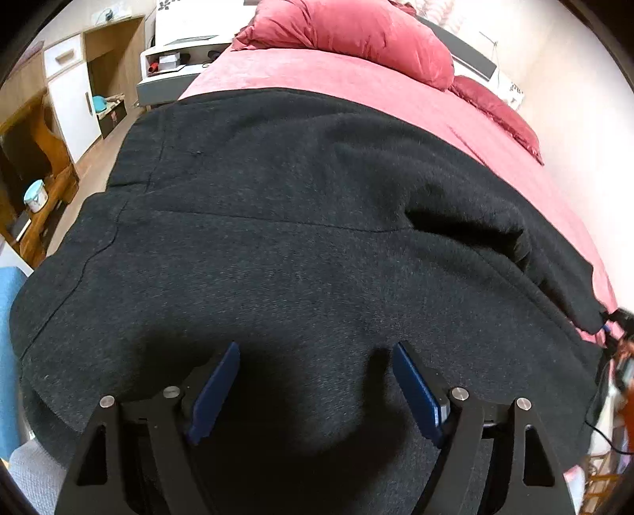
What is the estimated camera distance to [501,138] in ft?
1.93

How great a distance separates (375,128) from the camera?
19.2 cm

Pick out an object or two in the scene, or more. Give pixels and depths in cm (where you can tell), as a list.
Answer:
- pink bedspread (357, 79): 40.2 cm
- pink pillows (357, 36)
- wooden cabinet (71, 99)

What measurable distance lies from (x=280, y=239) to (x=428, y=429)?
0.12m

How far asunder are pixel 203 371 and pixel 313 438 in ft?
0.20

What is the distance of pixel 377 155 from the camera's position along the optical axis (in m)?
0.18

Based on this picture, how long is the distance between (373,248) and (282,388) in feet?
0.32

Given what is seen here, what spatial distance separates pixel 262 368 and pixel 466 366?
0.13 metres

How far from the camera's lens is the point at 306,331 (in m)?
0.12

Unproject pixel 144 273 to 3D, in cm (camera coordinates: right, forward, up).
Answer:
(-9.6, 11.3, 0.0)

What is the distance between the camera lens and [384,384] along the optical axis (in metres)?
0.12

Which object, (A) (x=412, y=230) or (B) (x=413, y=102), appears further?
(B) (x=413, y=102)

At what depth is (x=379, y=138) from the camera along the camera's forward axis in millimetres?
185

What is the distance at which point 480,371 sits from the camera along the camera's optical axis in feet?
0.41

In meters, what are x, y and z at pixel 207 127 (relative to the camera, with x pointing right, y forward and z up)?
(-0.099, 0.179, 0.136)

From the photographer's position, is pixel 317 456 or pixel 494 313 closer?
pixel 317 456

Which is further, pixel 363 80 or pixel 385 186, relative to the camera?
pixel 363 80

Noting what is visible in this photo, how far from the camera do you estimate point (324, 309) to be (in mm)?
127
